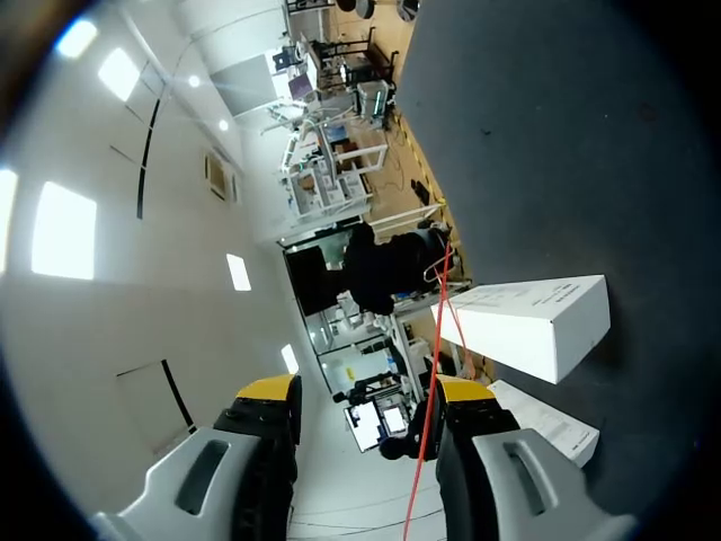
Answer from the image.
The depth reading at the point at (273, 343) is 4.05 m.
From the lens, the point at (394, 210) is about 3.37 m away.
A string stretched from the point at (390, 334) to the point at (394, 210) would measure 2.05 m.
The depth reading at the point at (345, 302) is 3.05 m.
